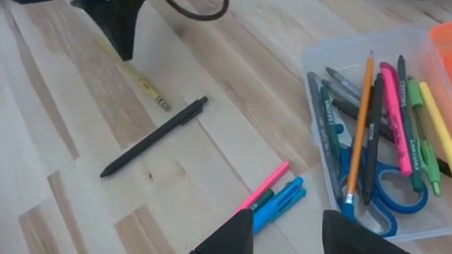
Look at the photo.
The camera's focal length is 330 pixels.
Suppose the robot spins its wrist half a turn around the camera's viewing axis. Would the scissors then appear left or right of the blue pen located at (286, 198)? -> left
If a robot asked for the item further right, in the camera's view, chose wrongly, which did it take, the scissors or the blue pen located at (286, 198)? -> the blue pen
Relative to the pink pen located at (388, 70), is the camera's pointing error a leftward one? -> yes
If you had to point to where the pink pen located at (388, 70) is, would you point left or right of centre? -> right
